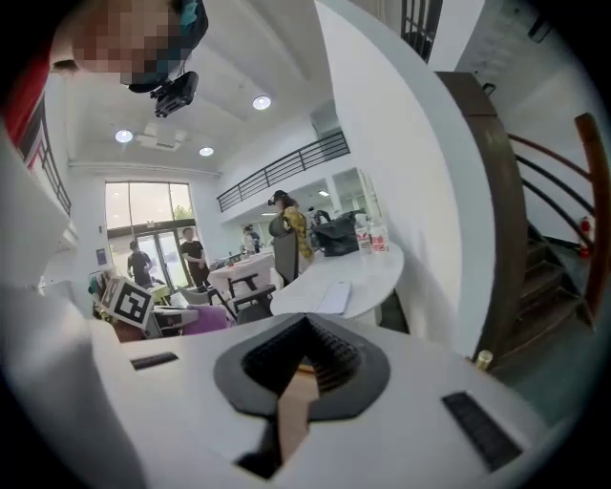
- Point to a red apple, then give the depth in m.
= Not found.
- Please tell me the depth of pixel (340, 250) as seen from the camera. Give it in m. No need to be exact. Just the number.
= 0.9
